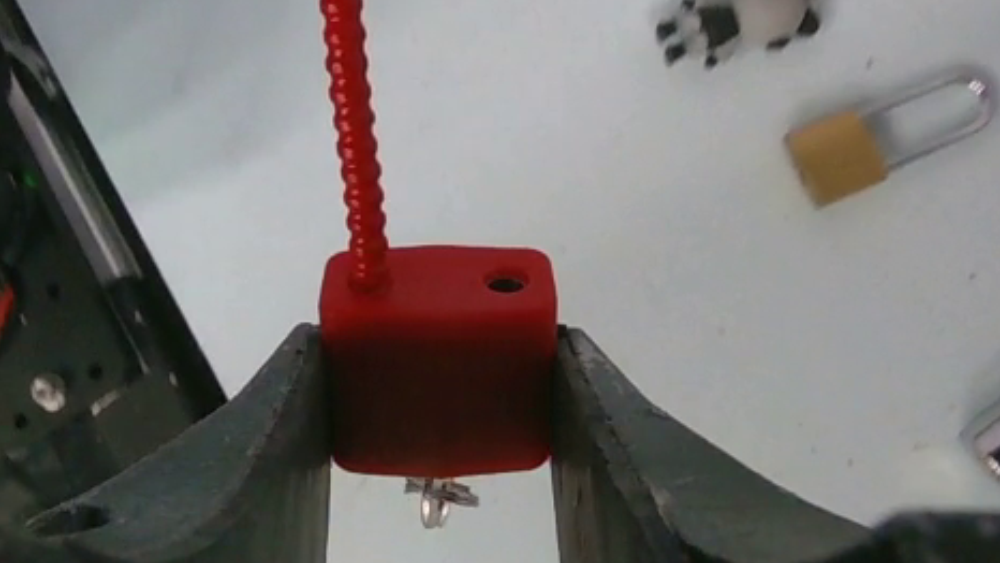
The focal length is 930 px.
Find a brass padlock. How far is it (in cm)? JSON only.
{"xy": [842, 160], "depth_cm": 33.2}
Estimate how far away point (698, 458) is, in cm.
9.1
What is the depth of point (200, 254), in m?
0.390
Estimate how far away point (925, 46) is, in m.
0.342
